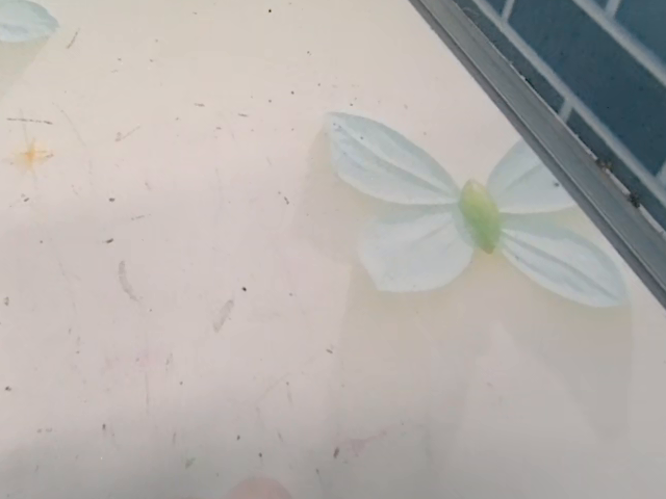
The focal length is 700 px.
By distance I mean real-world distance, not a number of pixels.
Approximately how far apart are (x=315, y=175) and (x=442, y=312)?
0.068m

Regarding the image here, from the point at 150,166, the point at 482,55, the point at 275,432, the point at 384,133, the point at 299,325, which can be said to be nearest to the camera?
the point at 275,432

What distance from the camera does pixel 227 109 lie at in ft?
0.920

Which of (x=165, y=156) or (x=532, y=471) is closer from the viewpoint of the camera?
(x=532, y=471)

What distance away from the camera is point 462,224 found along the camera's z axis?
26.2 cm

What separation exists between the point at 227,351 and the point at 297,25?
172 mm

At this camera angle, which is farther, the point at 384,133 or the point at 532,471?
the point at 384,133

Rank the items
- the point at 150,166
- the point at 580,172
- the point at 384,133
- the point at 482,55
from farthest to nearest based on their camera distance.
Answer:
the point at 482,55 → the point at 580,172 → the point at 384,133 → the point at 150,166

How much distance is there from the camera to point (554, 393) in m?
0.223

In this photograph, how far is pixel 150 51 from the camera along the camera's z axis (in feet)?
0.973

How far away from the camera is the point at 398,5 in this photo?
34.8 cm

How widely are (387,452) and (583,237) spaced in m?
0.114

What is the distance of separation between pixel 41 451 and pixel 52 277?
57 mm

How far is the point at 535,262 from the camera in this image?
257 mm

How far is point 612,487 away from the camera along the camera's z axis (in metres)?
0.207

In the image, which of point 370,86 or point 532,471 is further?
point 370,86

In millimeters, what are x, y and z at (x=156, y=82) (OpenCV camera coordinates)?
(-75, -65, 285)

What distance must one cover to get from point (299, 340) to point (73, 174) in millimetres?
102

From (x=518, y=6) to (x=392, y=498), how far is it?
0.294 metres

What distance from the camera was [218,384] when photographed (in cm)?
20.2

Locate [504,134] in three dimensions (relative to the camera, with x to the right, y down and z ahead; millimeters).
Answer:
(65, -43, 299)

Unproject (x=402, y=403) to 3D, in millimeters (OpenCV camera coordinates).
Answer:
(18, 42, 210)

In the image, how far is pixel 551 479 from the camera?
0.204m
